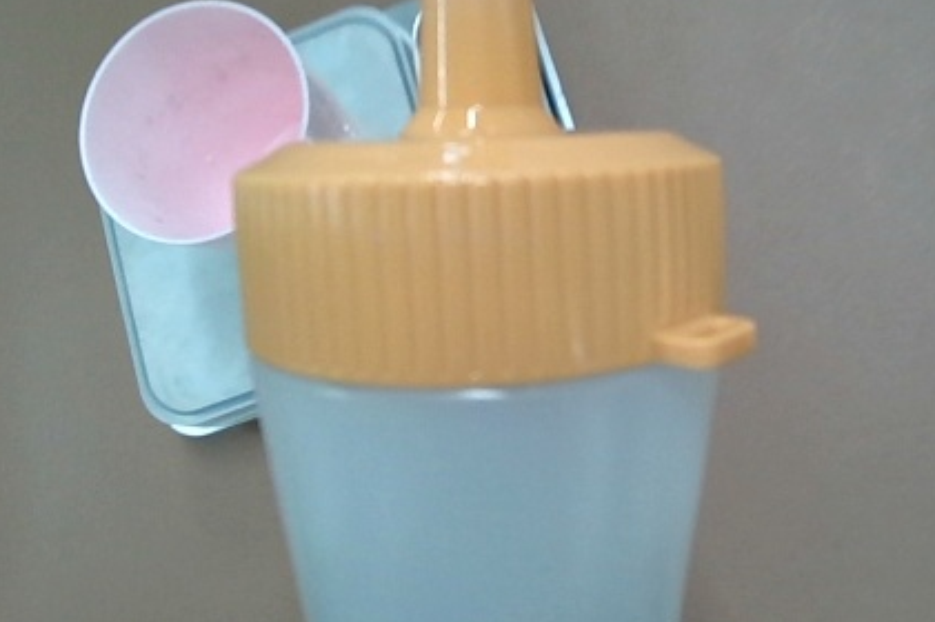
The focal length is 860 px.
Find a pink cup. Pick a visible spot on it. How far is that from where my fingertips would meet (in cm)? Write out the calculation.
Where the fingertips would meet: pixel (541, 610), depth ≈ 16.4 cm
Pink cup: pixel (200, 92), depth ≈ 27.9 cm
Forward = object depth - fingertip depth = 27.9 - 16.4 = 11.5 cm
Right of the fingertips ≈ -11.9 cm
Down from the fingertips ≈ -12.7 cm
Distance = sqrt(forward^2 + right^2 + down^2) = sqrt(11.5^2 + (-11.9)^2 + (-12.7)^2) = 20.9 cm
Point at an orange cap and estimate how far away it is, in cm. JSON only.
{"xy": [491, 247], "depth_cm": 7.1}
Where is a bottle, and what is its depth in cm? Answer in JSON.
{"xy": [491, 336], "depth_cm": 7.2}
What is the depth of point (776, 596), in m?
0.329
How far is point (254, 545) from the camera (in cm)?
36.8
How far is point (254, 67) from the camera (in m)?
0.276
